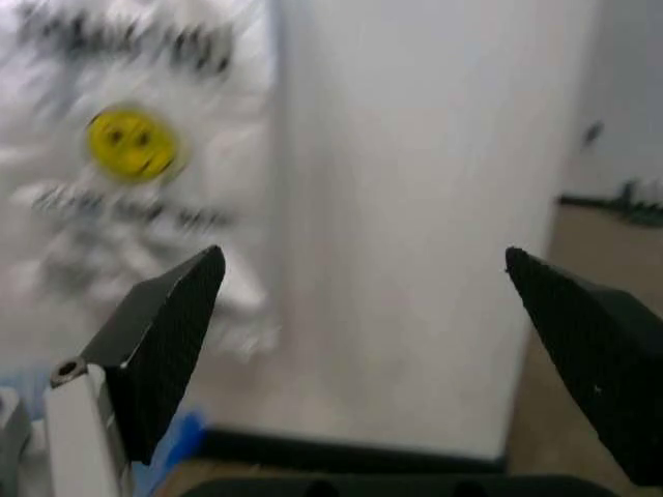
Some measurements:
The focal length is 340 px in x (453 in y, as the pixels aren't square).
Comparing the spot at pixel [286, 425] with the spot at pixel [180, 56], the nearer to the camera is the spot at pixel [180, 56].
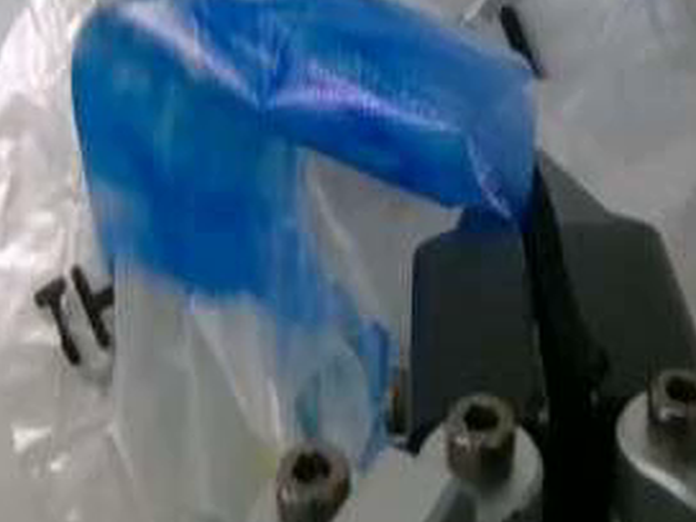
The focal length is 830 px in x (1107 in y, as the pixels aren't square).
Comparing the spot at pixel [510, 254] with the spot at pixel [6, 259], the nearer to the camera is the spot at pixel [510, 254].
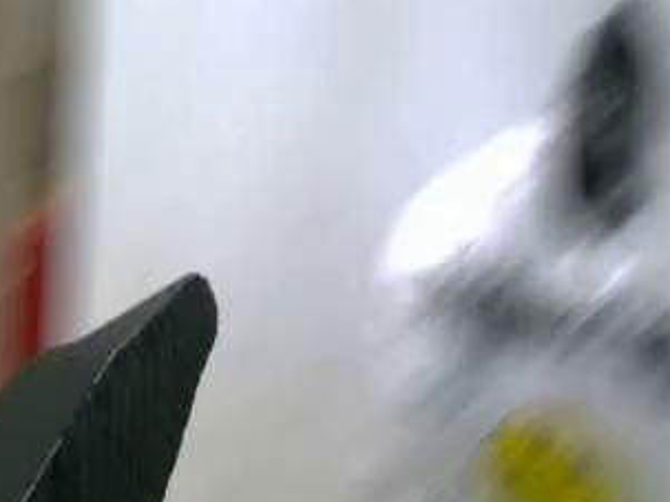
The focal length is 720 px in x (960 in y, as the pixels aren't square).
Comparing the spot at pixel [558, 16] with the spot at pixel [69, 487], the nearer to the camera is the spot at pixel [69, 487].
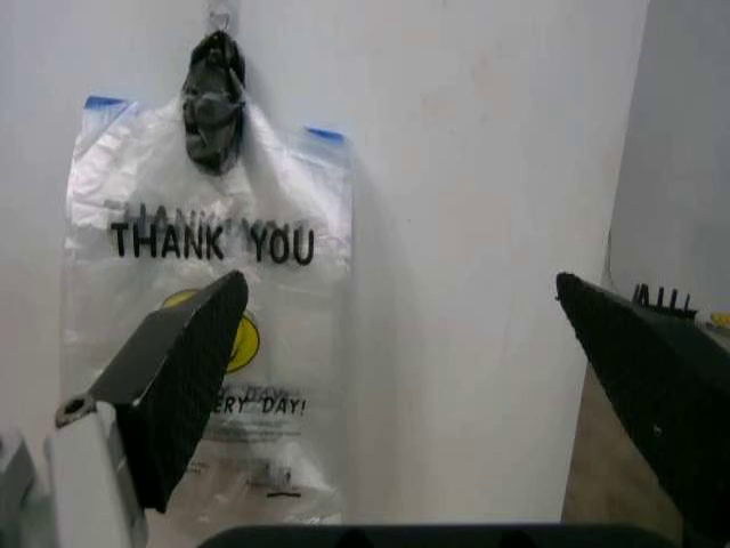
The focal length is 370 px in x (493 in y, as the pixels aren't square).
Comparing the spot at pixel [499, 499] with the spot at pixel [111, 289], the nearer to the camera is the spot at pixel [111, 289].
